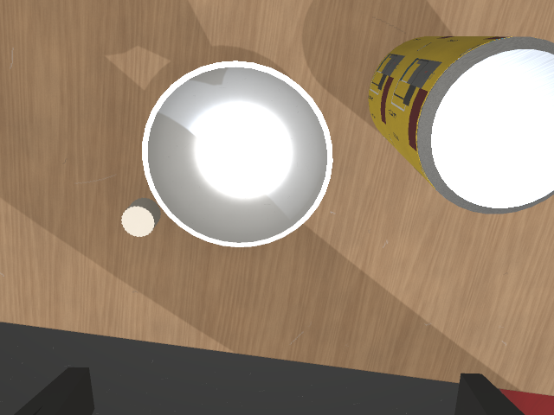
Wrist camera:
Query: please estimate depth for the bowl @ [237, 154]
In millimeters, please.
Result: approximately 301mm
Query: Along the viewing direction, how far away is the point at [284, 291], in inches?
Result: approximately 13.3in
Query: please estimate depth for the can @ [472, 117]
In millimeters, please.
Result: approximately 175mm
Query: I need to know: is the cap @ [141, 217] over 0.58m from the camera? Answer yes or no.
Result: no
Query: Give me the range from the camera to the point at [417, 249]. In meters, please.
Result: approximately 0.325m
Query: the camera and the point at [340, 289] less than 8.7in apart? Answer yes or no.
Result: no
